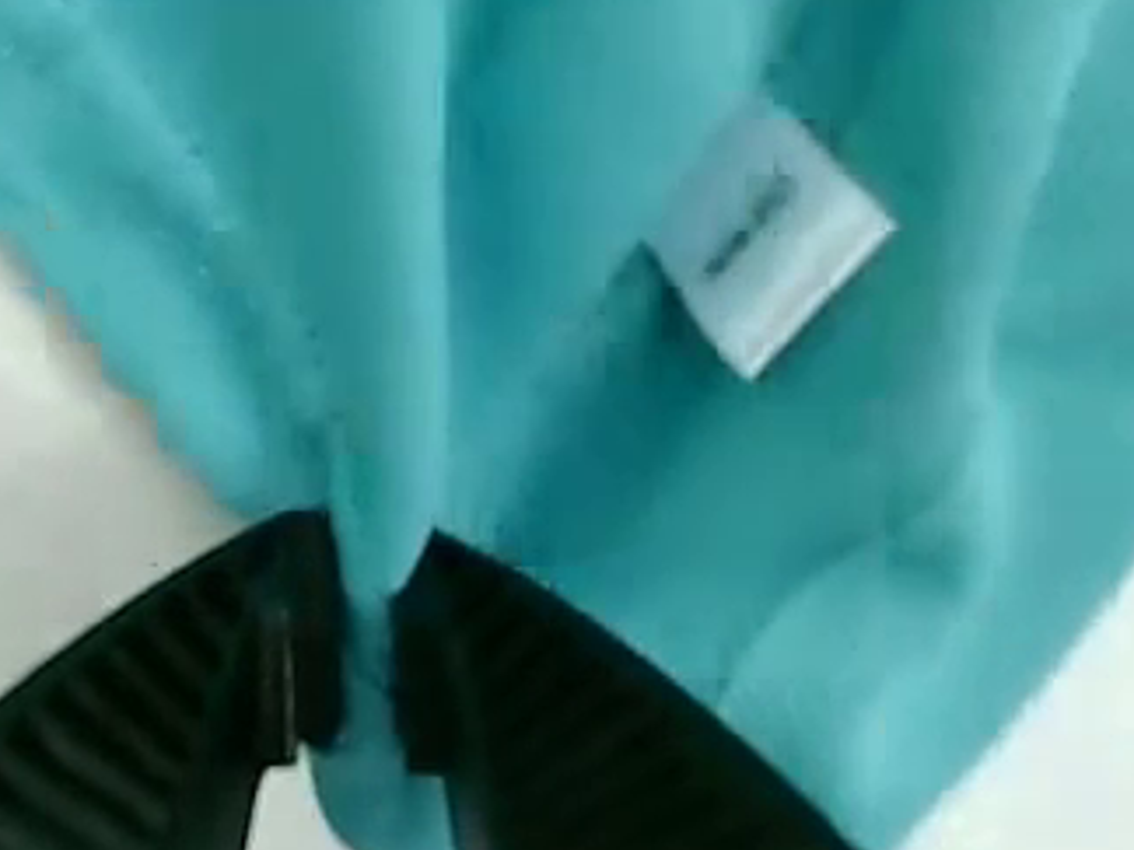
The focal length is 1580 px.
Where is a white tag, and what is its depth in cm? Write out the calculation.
Location: (771, 239)
Endpoints: (683, 308), (832, 159)
Apparent span = √((832 - 683)² + (308 - 159)²) = 211 px
Physical span ≈ 1.7 cm
Distance from the camera = focal length × physical span / apparent span = 1580 × 1.7 / 211 = 12.7 cm
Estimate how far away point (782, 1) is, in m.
0.13
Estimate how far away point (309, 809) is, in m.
0.16
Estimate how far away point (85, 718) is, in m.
0.10
